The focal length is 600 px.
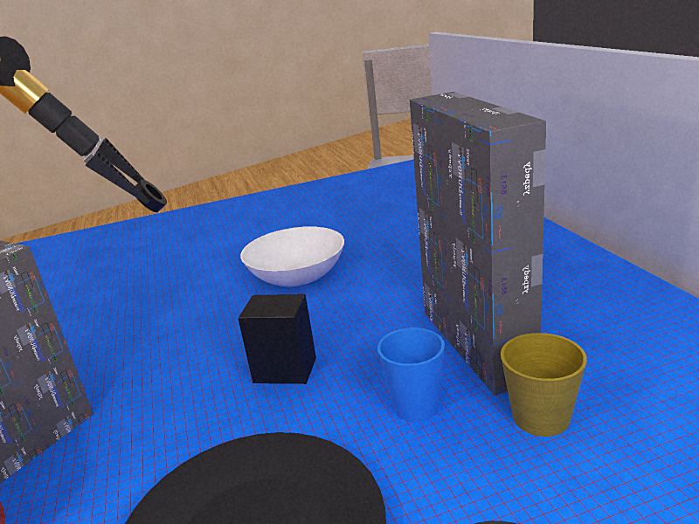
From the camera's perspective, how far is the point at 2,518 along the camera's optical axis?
55.4 cm

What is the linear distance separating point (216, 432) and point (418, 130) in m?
0.403

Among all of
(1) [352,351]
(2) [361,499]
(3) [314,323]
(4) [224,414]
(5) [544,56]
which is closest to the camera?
(2) [361,499]

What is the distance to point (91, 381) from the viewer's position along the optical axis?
29.84 inches

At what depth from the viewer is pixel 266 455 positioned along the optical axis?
1.918 ft

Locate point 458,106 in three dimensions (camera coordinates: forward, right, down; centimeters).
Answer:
(62.5, 11.4, -16.3)

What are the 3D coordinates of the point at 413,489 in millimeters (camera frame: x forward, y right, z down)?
(540, 58, 206)

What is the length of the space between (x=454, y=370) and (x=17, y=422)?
472mm

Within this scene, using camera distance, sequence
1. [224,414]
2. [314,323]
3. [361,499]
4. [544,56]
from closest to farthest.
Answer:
[361,499], [224,414], [314,323], [544,56]

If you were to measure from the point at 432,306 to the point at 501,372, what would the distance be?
16.4cm

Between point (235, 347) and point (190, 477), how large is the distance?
241 mm

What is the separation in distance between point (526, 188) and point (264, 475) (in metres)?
0.367

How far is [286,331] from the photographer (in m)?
0.670

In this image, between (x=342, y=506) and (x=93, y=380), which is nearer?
(x=342, y=506)

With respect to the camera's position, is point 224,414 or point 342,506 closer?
point 342,506

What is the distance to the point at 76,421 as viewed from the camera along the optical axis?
0.676 m

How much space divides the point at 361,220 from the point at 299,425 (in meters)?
0.574

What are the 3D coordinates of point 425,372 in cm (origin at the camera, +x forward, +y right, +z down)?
(58.4, 7.5, 10.8)

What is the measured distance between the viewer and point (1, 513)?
0.557 m

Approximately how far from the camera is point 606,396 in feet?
2.035

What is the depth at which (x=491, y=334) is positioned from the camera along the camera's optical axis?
2.008 feet

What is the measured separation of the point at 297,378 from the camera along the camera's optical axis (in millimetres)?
698
